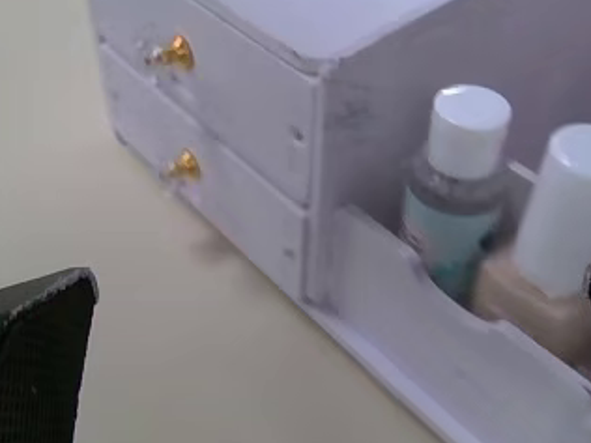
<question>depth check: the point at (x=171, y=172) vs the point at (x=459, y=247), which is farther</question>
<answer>the point at (x=171, y=172)</answer>
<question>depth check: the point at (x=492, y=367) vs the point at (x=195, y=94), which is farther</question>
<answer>the point at (x=195, y=94)</answer>
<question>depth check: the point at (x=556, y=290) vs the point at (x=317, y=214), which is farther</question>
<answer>the point at (x=317, y=214)</answer>
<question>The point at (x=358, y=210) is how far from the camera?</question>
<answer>roughly 25.3 cm</answer>
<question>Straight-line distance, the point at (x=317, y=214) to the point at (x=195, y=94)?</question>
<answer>roughly 6.9 cm</answer>
